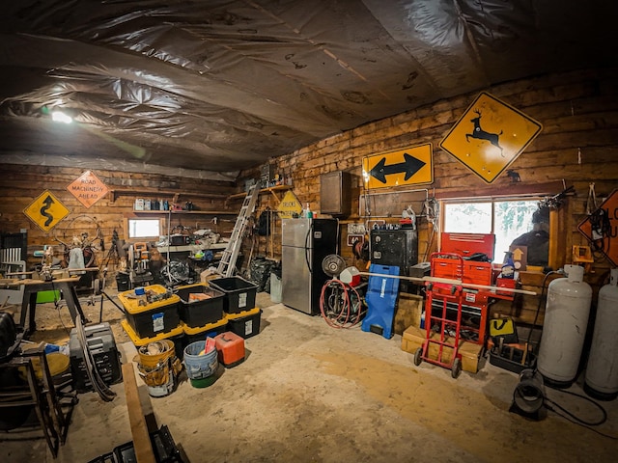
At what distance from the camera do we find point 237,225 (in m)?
6.69

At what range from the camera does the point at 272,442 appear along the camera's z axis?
183 cm

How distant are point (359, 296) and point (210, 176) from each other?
5.84m

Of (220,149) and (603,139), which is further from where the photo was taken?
(220,149)

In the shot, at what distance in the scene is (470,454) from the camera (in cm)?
171

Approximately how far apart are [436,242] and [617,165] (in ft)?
5.83

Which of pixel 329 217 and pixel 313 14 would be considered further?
pixel 329 217

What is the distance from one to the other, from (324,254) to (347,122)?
7.25 feet

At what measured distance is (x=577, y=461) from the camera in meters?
1.65

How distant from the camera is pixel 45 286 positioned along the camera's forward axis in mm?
3330

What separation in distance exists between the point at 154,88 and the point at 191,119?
0.91m

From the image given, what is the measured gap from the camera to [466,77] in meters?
2.81

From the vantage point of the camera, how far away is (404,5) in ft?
5.92

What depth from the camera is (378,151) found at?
412 centimetres

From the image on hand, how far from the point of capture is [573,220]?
2.64 metres

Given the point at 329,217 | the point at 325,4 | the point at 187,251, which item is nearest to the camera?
the point at 325,4

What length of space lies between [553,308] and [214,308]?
3513 mm

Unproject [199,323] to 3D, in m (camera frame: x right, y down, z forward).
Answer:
(-1.27, 1.07, 2.97)

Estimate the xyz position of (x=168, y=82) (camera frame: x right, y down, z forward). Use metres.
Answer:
(-1.53, -1.62, 2.78)

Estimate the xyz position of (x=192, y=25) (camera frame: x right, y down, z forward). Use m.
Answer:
(-0.89, -1.58, 1.97)

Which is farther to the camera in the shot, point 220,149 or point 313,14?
point 220,149

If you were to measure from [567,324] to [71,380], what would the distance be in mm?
4597

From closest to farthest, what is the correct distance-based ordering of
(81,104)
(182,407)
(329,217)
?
(182,407), (81,104), (329,217)
